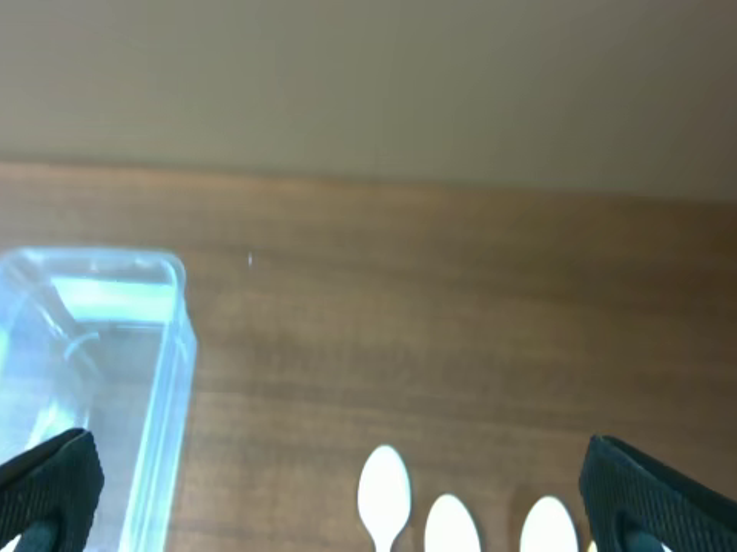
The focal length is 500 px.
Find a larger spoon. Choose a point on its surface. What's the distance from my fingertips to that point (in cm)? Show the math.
Where the fingertips would meet: at (338, 457), depth ≈ 9.5 cm
Larger spoon: at (383, 485), depth ≈ 35.9 cm
Ahead = object depth - fingertip depth = 35.9 - 9.5 = 26.4 cm
Right of the fingertips ≈ 3.2 cm
Down from the fingertips ≈ 11.8 cm
Distance = sqrt(ahead^2 + right^2 + down^2) = sqrt(26.4^2 + 3.2^2 + 11.8^2) = 29.1 cm
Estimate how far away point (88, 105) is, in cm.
46.0
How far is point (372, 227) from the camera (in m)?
0.49
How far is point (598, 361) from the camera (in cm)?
42.4
